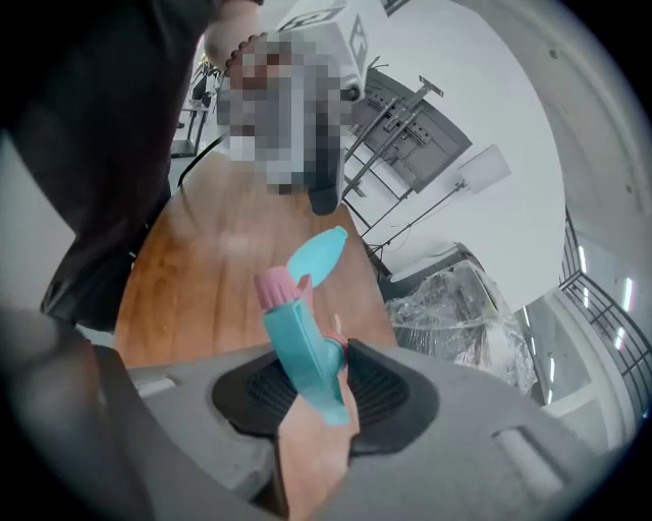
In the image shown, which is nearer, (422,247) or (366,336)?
(366,336)

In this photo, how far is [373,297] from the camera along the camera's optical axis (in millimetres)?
432

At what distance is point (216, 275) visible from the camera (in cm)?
23.0

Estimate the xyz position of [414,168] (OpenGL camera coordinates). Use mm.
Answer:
(707, 765, -1058)

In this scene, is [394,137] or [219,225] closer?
[219,225]

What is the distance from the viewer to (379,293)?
1.506 feet

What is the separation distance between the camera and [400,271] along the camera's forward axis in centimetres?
154.9

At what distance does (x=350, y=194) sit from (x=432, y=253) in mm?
1040

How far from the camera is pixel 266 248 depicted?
1.055ft

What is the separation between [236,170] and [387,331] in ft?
2.19

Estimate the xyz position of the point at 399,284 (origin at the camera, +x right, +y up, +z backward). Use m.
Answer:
(0.660, -0.211, -1.333)

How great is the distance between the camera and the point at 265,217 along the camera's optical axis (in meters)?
0.37

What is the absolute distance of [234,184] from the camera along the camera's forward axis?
0.37m

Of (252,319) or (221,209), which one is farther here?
(221,209)

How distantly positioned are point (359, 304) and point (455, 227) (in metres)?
1.43

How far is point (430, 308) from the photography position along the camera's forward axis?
18.82 inches

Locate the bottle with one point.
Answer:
[317, 253]

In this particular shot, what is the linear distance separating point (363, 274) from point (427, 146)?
4.124 feet
